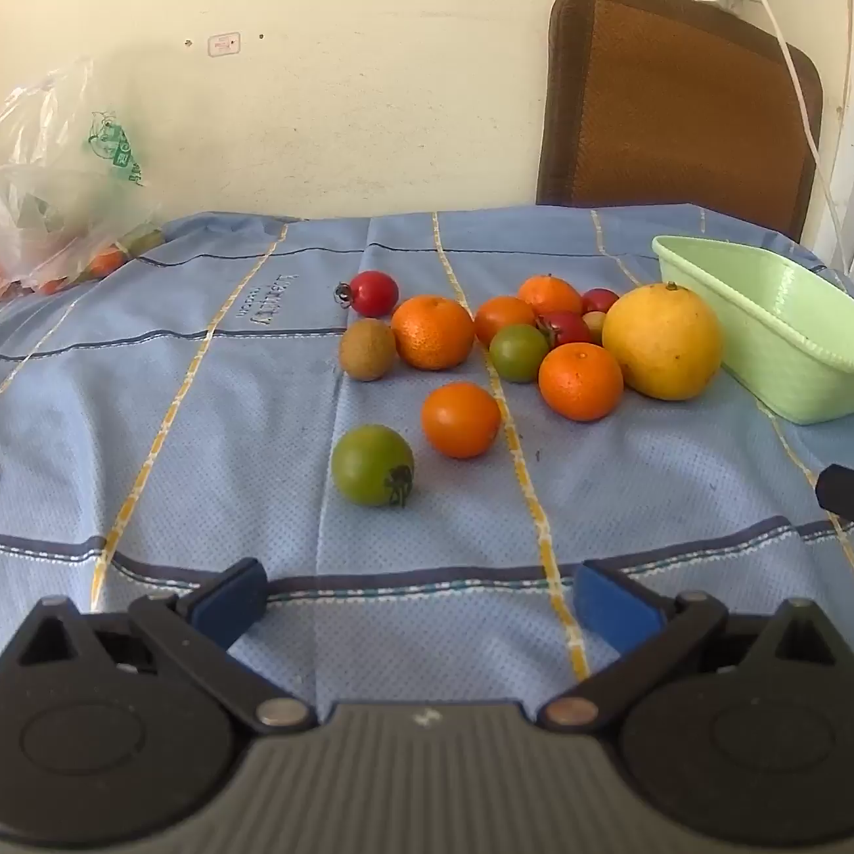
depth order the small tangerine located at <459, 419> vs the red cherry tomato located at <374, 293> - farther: red cherry tomato
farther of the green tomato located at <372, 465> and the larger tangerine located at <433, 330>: larger tangerine
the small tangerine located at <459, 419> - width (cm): 3.1
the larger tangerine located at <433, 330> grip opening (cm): 4.0
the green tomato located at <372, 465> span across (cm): 2.9
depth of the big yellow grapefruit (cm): 20.3
